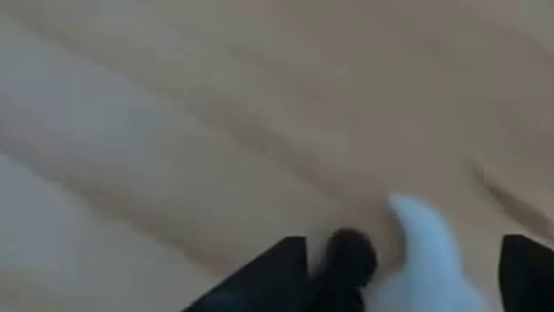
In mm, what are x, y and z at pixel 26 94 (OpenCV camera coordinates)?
(-58, -14, 138)

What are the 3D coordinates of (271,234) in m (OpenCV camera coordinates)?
(-0.001, 0.020, 0.140)

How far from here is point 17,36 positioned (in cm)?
13.7

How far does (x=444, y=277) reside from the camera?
140 millimetres

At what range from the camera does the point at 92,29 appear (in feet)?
0.45

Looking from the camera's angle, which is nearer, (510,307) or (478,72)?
(510,307)

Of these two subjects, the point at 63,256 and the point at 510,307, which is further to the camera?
the point at 63,256

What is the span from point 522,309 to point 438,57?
0.229 ft

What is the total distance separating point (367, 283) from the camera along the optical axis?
14.0cm

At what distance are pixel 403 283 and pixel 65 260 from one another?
8.3 centimetres

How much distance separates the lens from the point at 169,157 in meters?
0.14

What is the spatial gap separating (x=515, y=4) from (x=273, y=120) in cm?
6.8

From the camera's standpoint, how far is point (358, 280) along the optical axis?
139 mm

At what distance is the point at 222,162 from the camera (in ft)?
0.46

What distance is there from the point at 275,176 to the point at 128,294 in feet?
0.15

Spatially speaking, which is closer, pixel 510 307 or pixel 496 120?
pixel 510 307

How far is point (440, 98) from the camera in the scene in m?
0.14

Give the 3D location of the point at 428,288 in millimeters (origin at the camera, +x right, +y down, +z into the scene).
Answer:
(40, 35, 140)

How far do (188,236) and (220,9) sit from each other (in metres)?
0.06

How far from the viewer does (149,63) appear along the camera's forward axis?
0.14 m
